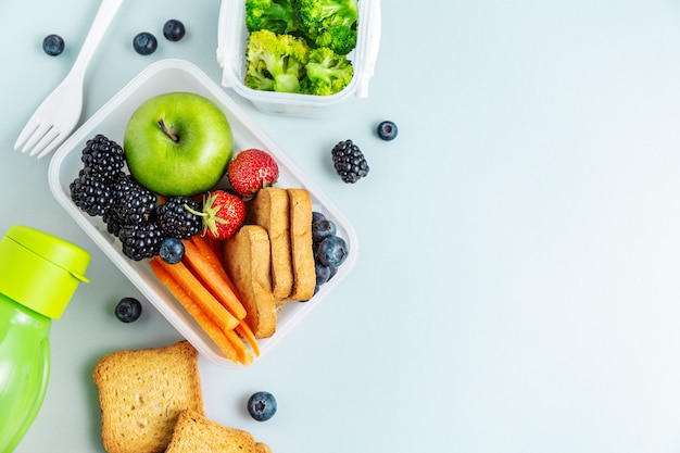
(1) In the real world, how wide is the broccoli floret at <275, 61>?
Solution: 4.1 centimeters
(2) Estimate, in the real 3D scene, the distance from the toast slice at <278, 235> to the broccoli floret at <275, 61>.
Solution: 11.7 centimeters
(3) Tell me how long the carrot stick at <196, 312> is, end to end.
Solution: 8.9 centimeters
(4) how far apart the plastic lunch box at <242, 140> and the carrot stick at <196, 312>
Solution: 12.7 centimeters
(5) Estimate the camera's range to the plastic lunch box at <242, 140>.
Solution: 75.4 centimeters
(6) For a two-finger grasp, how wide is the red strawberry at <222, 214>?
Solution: 3.1 centimeters
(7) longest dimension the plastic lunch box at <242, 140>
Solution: 19.9 centimeters
